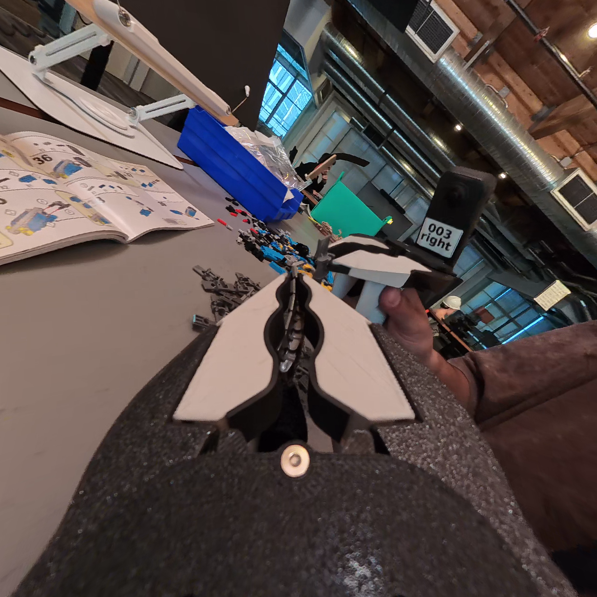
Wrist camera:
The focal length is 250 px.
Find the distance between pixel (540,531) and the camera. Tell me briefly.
It's roughly 0.239 metres from the lens.
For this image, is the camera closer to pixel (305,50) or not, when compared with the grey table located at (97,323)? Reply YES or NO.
NO
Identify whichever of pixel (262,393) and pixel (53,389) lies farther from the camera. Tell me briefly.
I'd go with pixel (53,389).
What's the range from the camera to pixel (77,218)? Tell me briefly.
Somewhere near 0.180 metres.
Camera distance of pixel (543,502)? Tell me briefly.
0.248 metres from the camera.
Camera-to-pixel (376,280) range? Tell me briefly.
About 0.176 metres.
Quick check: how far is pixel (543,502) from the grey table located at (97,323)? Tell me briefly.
0.423 metres or so.
